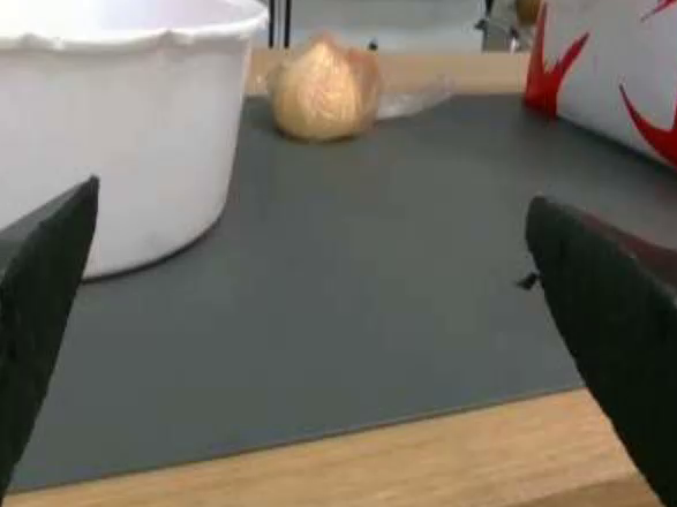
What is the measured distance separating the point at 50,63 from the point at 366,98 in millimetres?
303

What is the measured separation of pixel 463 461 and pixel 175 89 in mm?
164

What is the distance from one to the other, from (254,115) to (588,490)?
366 mm

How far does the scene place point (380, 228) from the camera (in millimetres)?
344

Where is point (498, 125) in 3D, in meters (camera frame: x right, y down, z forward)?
(0.150, -0.092, 0.549)

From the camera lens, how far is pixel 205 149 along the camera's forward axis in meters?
0.276

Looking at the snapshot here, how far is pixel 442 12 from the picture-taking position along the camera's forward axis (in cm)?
333.8

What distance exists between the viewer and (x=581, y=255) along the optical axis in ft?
0.387

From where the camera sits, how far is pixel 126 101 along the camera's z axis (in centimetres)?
22.7

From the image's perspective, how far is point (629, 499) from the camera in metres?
0.225

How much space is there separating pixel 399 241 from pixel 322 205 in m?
0.055

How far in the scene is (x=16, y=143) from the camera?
214 millimetres

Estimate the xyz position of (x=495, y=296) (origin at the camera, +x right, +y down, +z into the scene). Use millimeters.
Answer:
(79, 16, 299)

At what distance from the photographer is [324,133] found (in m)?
0.450

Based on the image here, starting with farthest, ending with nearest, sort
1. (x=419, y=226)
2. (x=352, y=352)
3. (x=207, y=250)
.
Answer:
(x=419, y=226), (x=207, y=250), (x=352, y=352)

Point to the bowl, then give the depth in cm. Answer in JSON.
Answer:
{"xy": [36, 110], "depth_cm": 21.0}

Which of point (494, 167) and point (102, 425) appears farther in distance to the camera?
point (494, 167)

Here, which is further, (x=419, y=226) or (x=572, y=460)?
(x=419, y=226)
